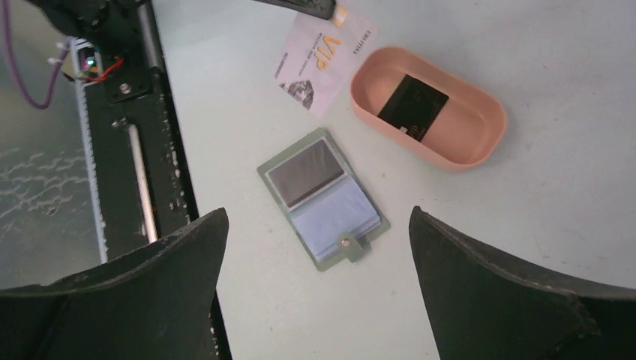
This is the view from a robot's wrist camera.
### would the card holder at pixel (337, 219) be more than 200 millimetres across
No

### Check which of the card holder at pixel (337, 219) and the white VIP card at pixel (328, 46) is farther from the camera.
The card holder

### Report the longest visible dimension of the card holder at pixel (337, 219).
170 millimetres

